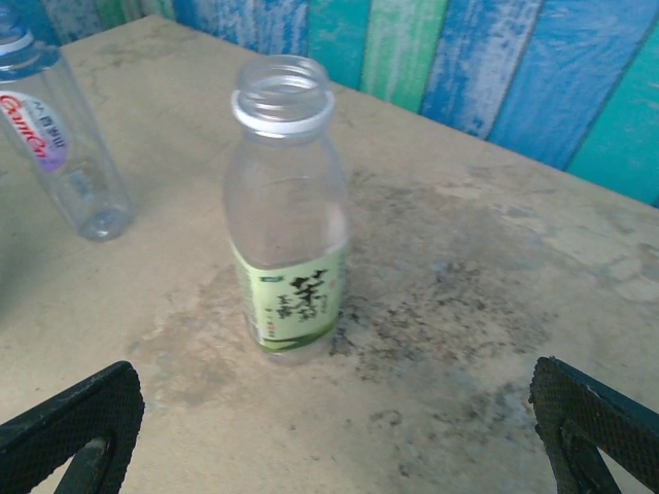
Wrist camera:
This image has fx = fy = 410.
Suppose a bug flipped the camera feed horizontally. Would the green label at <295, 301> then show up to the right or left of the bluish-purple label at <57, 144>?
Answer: left
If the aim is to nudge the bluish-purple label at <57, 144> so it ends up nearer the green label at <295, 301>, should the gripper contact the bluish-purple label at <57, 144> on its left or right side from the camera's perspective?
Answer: left
